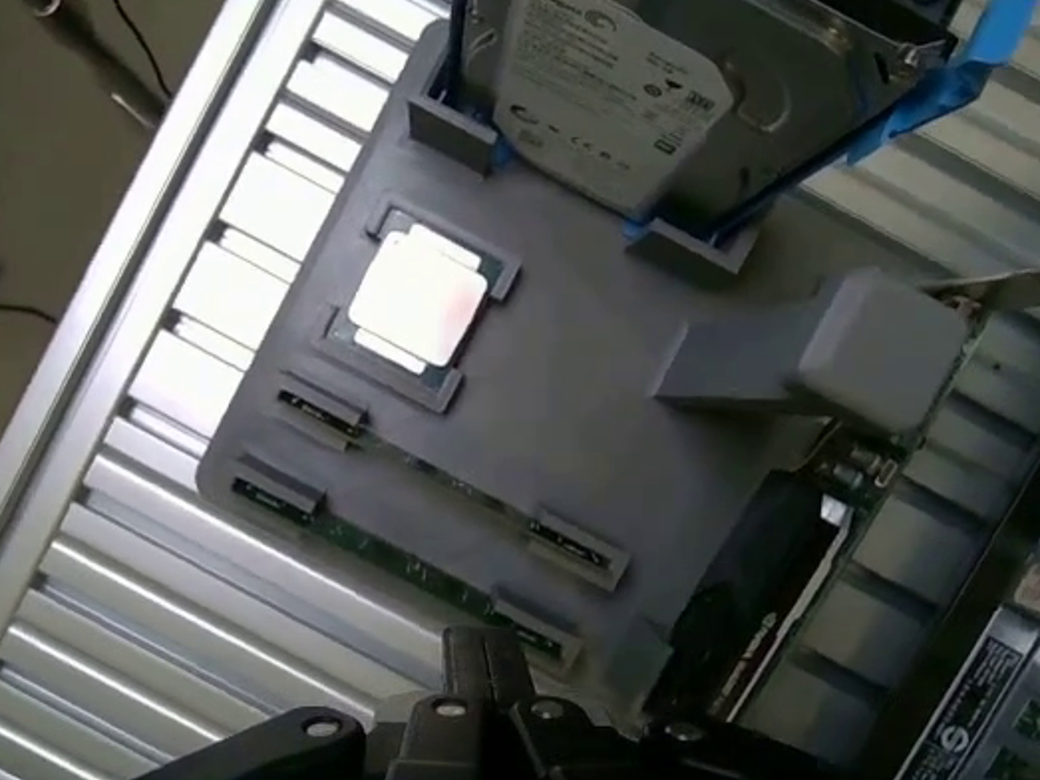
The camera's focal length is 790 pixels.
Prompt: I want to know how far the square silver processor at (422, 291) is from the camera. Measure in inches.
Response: about 11.3 inches

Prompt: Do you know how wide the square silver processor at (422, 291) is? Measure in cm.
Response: about 4.3 centimeters

